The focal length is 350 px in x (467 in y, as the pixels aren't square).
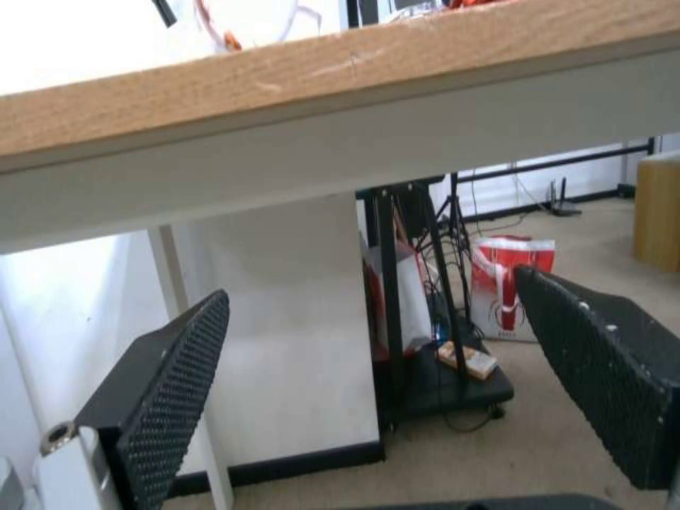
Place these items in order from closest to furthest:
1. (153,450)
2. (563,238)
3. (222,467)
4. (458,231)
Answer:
(153,450)
(222,467)
(458,231)
(563,238)

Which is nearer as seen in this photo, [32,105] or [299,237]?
[32,105]

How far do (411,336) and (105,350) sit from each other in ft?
2.947

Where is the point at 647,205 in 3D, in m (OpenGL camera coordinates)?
(1.591, 0.234, -1.809)

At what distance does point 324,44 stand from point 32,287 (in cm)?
105.6

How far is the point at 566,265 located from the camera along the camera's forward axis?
1984mm

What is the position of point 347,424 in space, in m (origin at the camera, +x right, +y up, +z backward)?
(0.011, -0.344, -0.985)

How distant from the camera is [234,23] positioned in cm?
18.2

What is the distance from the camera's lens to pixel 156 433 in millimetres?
74

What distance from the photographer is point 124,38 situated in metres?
0.756

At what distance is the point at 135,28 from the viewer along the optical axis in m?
0.753

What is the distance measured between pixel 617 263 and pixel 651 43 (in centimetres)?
218.9

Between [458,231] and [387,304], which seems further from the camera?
[458,231]

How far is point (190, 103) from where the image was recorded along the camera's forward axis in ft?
0.542

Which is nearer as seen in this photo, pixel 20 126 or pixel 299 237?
pixel 20 126

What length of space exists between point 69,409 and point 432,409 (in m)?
1.026

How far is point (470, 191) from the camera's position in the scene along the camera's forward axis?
300.1 cm

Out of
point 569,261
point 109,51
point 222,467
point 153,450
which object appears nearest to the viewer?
point 153,450

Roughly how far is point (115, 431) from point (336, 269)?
824 mm

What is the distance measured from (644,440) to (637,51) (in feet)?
0.643

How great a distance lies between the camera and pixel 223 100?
16.6 cm

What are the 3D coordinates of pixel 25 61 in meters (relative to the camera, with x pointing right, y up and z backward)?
(-0.714, 0.342, -0.758)

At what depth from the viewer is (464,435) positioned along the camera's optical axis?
3.413 ft
